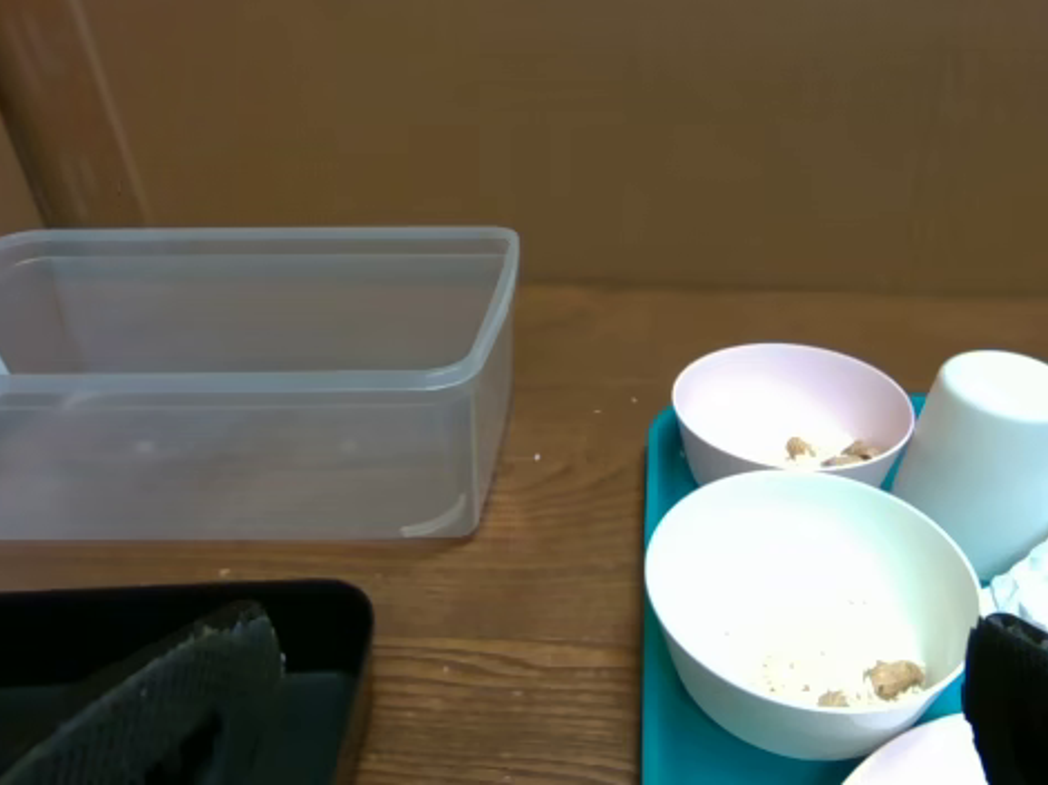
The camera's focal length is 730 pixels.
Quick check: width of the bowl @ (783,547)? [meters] approx. 0.115 m
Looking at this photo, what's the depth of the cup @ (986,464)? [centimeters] approx. 30.2 cm
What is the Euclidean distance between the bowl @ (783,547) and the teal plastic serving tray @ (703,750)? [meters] approx. 0.087 m
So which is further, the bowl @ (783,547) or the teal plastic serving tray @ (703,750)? the bowl
